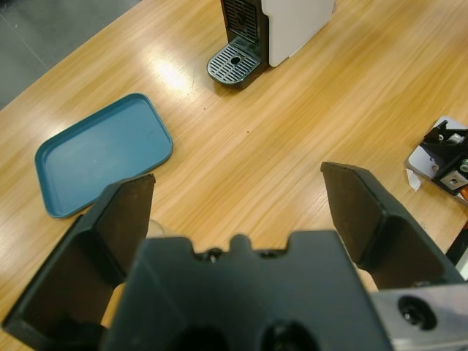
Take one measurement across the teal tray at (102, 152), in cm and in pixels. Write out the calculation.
Real span ≈ 24.4 cm
Opposite edges: (40, 188), (160, 120)
Span in pixels = √((160 − 40)² + (188 − 120)²) = 138 px
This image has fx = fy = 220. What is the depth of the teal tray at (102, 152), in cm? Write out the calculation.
Depth = focal length × real span / span in pixels = 220 × 24.4 / 138 = 38.9 cm
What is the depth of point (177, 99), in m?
0.42
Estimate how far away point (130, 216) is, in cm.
9.2
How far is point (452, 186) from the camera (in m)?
0.28
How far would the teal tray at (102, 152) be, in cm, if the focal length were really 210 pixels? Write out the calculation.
Depth = focal length × real span / span in pixels = 210 × 24.4 / 138 = 37.1 cm
